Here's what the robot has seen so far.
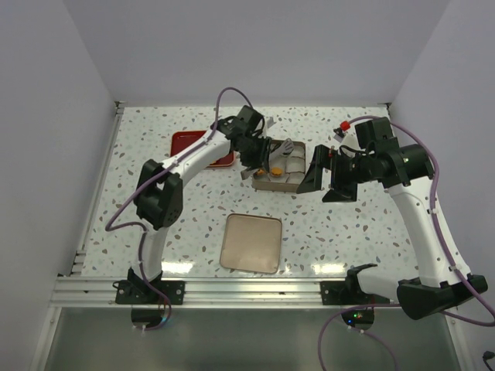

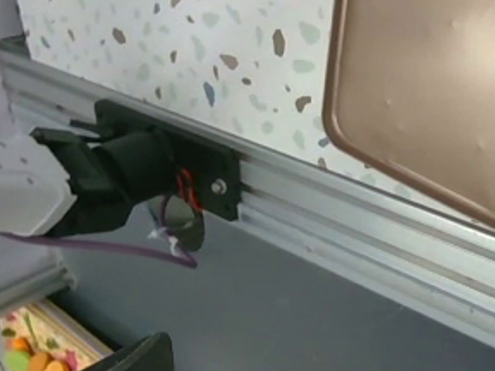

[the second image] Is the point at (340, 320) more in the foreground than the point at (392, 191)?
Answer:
Nope
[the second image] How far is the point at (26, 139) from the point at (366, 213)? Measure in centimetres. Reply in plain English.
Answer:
Roughly 26.2 cm.
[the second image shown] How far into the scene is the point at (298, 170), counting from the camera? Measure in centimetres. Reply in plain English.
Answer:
The point at (298, 170) sits about 56.0 cm away.
